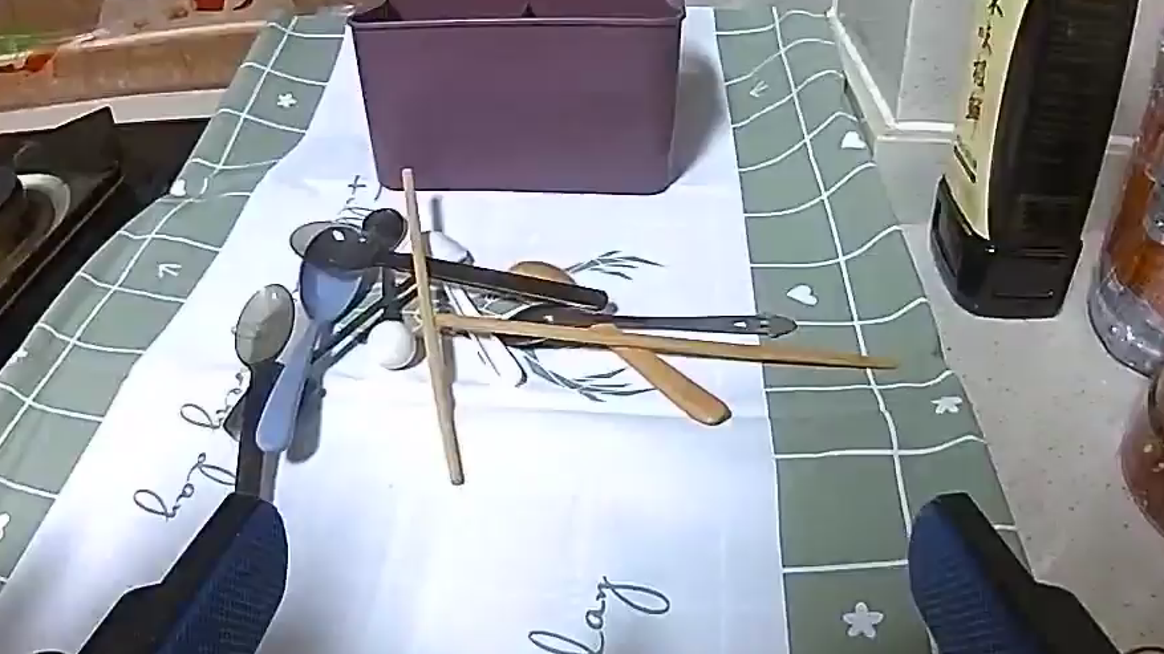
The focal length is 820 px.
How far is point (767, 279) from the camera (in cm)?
40.3
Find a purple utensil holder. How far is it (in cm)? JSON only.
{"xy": [518, 86], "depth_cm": 44.0}
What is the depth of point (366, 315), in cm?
37.1
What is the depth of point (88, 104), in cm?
64.1
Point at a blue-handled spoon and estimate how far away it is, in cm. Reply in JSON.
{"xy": [292, 377], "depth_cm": 32.5}
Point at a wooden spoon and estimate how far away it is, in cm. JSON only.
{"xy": [640, 366], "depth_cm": 34.9}
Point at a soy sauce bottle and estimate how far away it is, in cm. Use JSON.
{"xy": [1046, 61], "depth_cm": 29.8}
